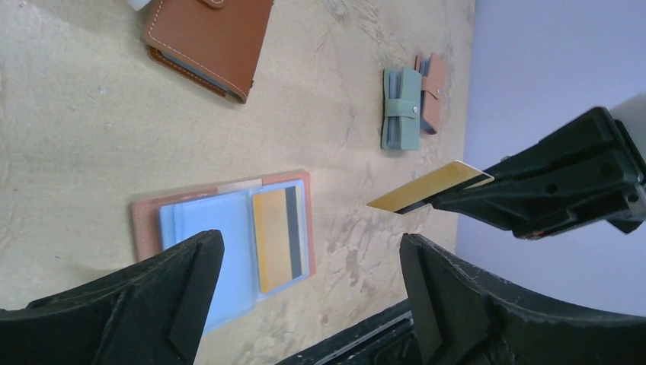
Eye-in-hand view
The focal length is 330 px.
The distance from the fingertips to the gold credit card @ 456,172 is 0.14 metres.
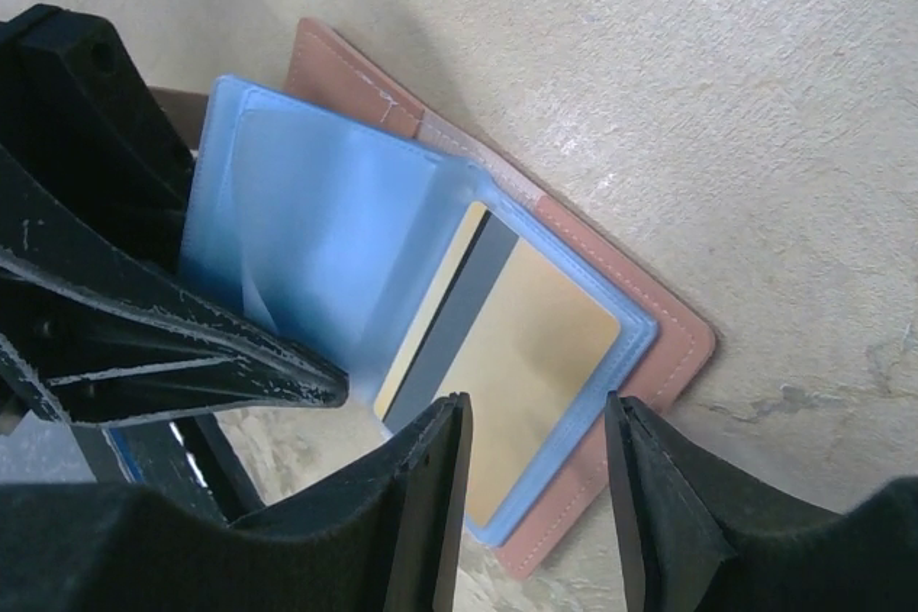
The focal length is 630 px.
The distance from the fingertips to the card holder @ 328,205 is 0.08 metres.
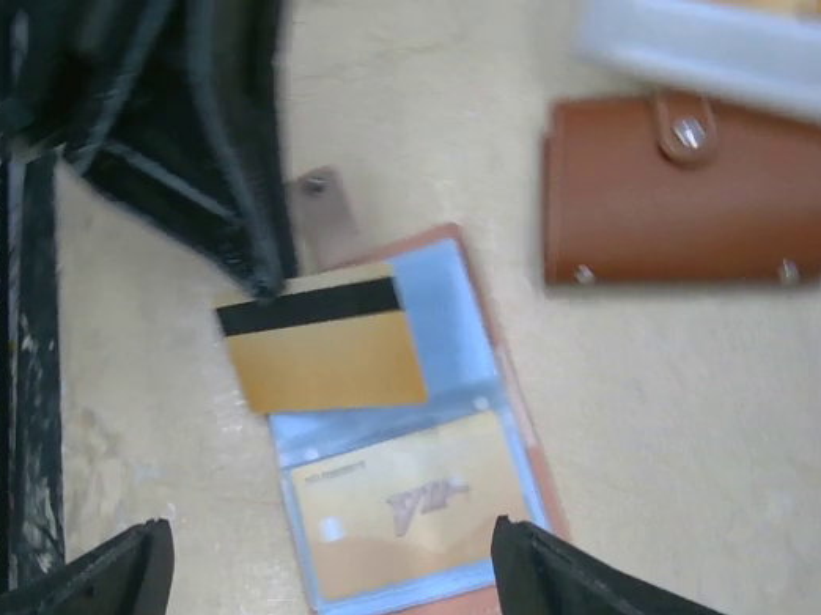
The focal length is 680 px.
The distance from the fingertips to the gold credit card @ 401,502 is 0.12 metres.
